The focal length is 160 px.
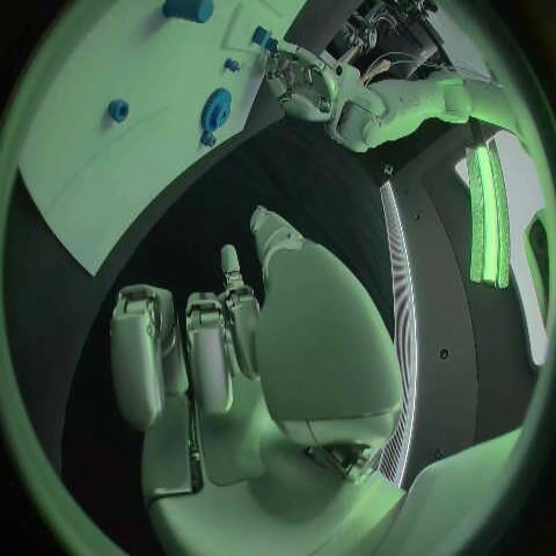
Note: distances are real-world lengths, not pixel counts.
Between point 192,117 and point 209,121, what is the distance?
0.102 feet

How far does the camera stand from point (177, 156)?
0.182 meters

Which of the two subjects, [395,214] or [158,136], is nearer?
[158,136]

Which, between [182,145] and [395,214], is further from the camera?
[395,214]

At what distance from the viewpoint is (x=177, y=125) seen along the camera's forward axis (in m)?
0.141

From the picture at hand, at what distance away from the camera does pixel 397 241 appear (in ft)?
5.749

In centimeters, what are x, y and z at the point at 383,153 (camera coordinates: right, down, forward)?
(186.9, -168.2, 194.6)

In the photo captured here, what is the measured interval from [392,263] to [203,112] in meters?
2.336

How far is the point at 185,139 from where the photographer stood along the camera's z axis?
0.570 feet

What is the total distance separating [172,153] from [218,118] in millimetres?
83

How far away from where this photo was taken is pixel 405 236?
163.7 cm

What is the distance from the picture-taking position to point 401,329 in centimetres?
136.0

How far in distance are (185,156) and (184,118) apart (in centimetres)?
6.4

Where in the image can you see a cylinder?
[187,11]

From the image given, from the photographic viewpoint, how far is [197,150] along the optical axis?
21.8 centimetres

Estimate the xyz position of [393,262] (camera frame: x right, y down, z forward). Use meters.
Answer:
(1.613, -0.156, 1.749)

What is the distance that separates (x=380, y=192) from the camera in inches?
91.36
